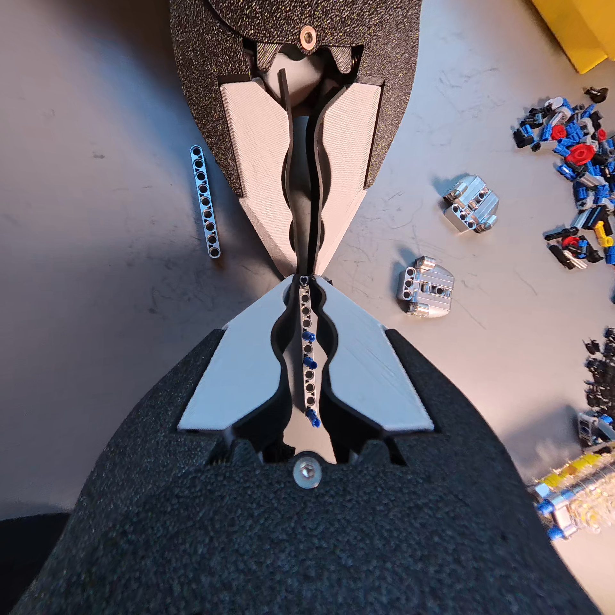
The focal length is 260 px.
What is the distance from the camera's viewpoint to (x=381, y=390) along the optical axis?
0.242ft

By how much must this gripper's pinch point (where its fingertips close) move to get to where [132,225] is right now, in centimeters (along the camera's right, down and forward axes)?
(-10.7, -3.6, 0.5)

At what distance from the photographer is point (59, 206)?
0.499 feet

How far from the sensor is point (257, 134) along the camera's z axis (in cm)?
10.7

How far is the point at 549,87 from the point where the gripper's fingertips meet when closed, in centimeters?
27.6

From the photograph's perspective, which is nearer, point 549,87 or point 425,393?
point 425,393

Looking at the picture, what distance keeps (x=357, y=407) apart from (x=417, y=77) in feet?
0.826

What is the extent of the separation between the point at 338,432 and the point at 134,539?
0.160ft

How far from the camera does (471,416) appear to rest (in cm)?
6.7

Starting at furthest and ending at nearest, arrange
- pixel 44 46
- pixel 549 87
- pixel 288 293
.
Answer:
pixel 549 87 → pixel 44 46 → pixel 288 293

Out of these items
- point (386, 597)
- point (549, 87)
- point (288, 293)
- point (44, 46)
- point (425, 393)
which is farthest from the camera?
point (549, 87)

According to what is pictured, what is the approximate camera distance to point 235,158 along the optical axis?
0.111m

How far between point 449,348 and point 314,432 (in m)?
0.113

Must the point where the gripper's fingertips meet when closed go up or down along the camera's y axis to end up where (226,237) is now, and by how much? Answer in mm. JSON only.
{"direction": "up", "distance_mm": 31}

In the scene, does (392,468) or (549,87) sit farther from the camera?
(549,87)

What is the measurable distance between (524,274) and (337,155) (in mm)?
182

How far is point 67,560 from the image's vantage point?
4.4cm

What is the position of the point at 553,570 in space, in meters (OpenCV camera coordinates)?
(0.041, 0.044, 0.043)

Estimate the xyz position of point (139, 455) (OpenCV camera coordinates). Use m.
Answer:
(-0.038, 0.033, 0.058)

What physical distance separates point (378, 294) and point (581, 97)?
0.259 m

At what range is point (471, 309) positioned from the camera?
0.632 feet

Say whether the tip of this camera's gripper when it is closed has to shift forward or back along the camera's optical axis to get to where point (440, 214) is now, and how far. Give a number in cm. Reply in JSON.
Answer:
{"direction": "forward", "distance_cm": 4.1}

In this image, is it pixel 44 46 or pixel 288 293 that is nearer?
pixel 288 293

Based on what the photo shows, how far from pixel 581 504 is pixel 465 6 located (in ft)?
1.200

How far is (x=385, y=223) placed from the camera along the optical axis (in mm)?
186

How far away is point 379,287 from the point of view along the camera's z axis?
182 mm

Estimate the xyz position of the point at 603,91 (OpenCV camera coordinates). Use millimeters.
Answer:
(251, -182, 218)
